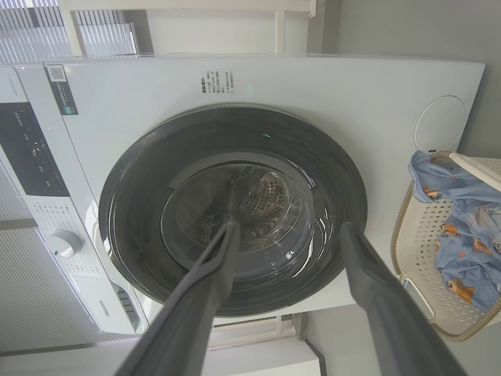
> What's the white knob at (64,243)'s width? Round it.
5 centimeters
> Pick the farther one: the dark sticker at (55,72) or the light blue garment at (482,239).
the light blue garment
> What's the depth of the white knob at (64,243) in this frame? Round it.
44 centimeters
